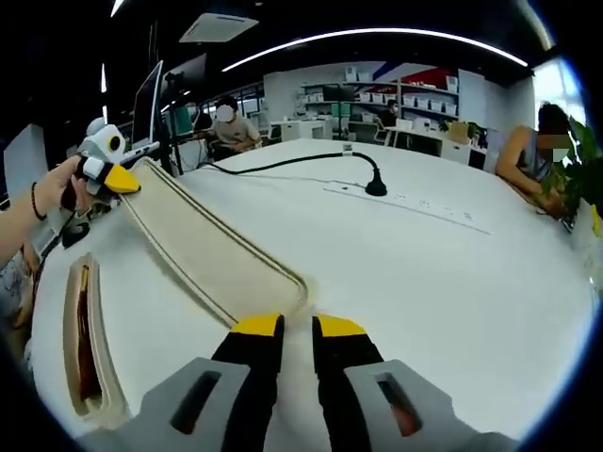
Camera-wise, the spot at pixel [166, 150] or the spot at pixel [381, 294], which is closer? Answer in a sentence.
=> In this photo, of the spot at pixel [166, 150] and the spot at pixel [381, 294], the one closer to the camera is the spot at pixel [381, 294].
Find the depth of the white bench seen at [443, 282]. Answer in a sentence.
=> The range from the camera to the white bench seen at [443, 282] is 5.6 inches.
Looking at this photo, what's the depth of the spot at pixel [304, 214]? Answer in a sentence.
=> The depth of the spot at pixel [304, 214] is 10.4 inches.
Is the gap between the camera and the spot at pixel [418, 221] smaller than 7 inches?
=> no
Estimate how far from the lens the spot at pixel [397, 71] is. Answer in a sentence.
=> The spot at pixel [397, 71] is at a depth of 119.5 inches.
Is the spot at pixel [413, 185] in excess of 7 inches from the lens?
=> yes
